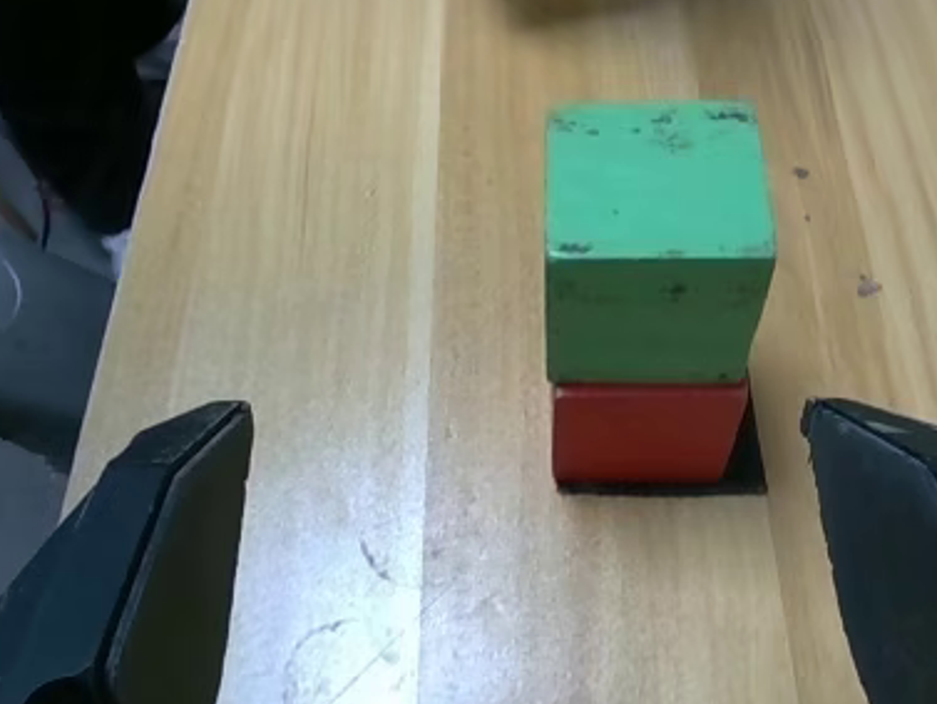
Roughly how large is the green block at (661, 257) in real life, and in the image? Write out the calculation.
Physical size: about 5.3 cm
Opposite edges: (661, 105), (661, 381)
Apparent size = 381 - 105 = 276 px
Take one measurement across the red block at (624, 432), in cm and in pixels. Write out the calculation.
Physical size: about 4.0 cm
Opposite edges: (553, 432), (736, 432)
Apparent size = 736 - 553 = 183 px
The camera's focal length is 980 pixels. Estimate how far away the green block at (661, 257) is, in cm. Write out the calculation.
Depth = focal length * physical size / apparent size = 980 * 5.3 / 276 = 18.8 cm
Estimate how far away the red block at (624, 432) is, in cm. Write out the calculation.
Depth = focal length * physical size / apparent size = 980 * 4.0 / 183 = 21.4 cm
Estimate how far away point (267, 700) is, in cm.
21.2
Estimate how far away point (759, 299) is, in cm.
17.5
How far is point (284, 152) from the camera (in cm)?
30.0
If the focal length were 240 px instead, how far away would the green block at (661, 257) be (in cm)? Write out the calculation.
Depth = focal length * physical size / apparent size = 240 * 5.3 / 276 = 4.6 cm
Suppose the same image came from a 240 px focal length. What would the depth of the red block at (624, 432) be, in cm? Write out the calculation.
Depth = focal length * physical size / apparent size = 240 * 4.0 / 183 = 5.2 cm
